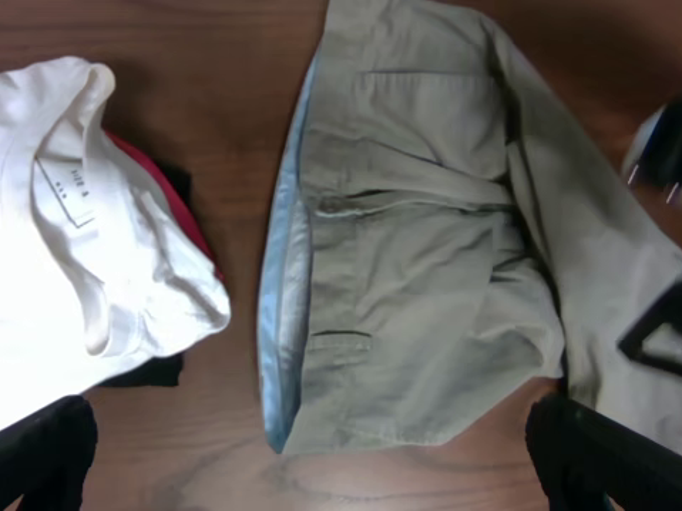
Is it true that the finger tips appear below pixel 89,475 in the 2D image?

no

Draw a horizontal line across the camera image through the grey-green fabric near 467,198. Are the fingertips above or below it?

below

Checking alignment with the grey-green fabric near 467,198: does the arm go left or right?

right

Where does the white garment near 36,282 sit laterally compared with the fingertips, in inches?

left by 6.2

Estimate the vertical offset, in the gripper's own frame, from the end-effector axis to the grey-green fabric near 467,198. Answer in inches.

down by 2.9

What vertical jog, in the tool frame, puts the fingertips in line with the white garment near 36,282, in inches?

down by 2.3

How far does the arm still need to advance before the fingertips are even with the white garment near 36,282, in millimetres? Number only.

158

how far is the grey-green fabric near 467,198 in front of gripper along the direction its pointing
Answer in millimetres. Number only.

347

